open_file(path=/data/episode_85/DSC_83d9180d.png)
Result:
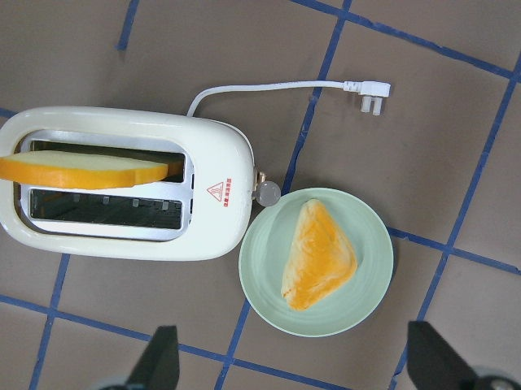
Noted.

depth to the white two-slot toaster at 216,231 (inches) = 13.2
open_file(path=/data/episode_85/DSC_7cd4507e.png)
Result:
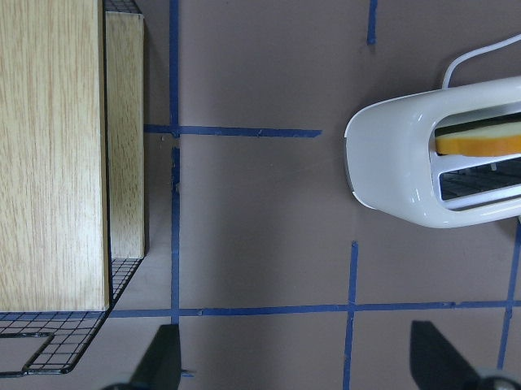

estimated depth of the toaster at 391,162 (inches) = 14.3
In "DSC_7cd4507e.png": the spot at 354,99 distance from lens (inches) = 19.1
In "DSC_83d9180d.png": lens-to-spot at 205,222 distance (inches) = 13.1
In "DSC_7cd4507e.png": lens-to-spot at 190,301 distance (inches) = 19.6
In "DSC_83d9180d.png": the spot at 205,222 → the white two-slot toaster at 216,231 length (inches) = 0.5
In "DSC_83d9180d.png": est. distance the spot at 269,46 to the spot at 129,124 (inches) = 8.8
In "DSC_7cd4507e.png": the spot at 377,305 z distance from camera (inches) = 20.9
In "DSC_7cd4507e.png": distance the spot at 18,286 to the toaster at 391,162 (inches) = 13.3
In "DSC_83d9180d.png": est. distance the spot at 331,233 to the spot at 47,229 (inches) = 11.9
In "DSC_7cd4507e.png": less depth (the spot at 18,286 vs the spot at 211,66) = spot at 18,286
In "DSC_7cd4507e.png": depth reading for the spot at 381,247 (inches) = 20.5
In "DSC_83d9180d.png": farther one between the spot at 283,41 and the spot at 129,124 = spot at 283,41
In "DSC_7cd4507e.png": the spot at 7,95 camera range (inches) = 10.7
